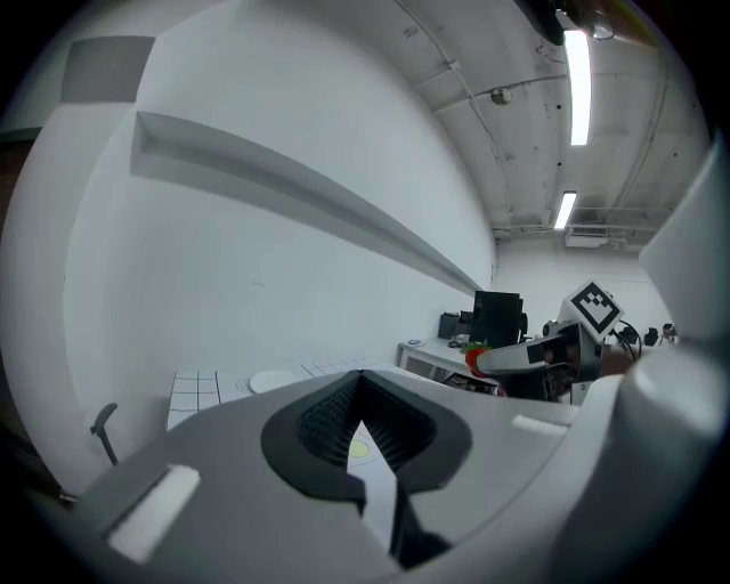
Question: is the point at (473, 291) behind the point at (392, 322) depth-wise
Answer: Yes

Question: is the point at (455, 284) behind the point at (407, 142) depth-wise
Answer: Yes

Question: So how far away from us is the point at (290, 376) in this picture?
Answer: 488 millimetres

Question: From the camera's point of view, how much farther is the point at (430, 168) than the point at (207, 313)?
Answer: 668 millimetres

